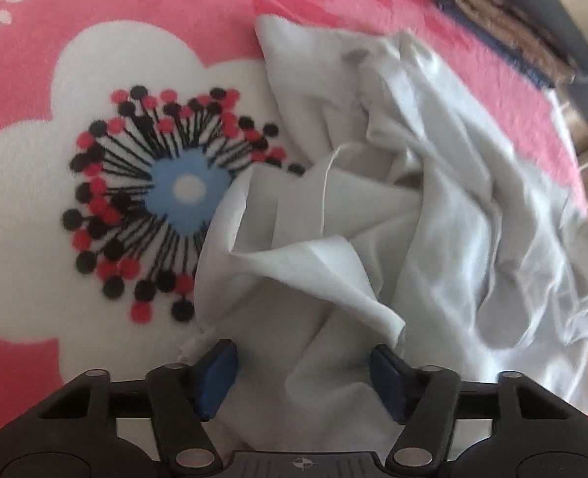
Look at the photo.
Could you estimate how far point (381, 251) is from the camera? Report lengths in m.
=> About 0.142 metres
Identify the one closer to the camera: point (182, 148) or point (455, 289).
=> Point (455, 289)
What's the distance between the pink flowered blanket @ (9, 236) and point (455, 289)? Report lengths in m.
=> About 0.194 metres
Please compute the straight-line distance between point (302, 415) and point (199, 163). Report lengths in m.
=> About 0.129 metres
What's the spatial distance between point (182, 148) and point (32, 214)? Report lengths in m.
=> About 0.082 metres
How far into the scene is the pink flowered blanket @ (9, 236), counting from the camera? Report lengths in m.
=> About 0.129 metres
